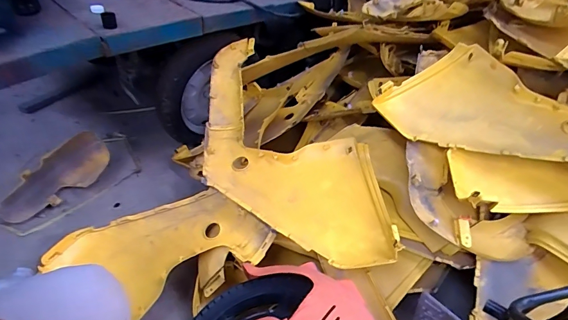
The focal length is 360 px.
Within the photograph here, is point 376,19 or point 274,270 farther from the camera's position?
point 376,19

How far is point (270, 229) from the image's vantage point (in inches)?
34.61

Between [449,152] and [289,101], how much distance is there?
2.202 feet

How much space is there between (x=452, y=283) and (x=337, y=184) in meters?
0.385

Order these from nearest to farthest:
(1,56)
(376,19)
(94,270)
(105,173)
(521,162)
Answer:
(94,270), (1,56), (521,162), (376,19), (105,173)

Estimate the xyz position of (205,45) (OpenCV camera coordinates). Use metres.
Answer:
(-0.250, -0.364, 1.148)

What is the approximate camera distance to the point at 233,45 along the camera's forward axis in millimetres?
1265

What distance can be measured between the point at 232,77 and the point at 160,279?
25.91 inches

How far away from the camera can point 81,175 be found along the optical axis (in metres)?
1.187

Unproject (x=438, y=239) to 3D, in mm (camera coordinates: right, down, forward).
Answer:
(386, 198, 902)

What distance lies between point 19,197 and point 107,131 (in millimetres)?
397

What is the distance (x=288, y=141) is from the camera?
1343 millimetres

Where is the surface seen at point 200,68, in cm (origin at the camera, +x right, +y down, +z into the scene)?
(-28.2, -30.8, 121.8)

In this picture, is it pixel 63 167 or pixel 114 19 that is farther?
pixel 63 167

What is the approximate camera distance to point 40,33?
2.714ft

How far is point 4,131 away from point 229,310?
121.3cm

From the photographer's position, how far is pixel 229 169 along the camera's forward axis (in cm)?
98.0

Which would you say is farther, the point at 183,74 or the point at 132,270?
the point at 183,74

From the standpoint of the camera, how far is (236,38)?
4.093 feet

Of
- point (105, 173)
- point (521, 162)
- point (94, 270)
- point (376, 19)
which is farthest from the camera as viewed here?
point (105, 173)

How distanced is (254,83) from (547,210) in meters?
1.025

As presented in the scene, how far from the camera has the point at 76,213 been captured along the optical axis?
1.117m

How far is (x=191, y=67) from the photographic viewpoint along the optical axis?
1189 millimetres
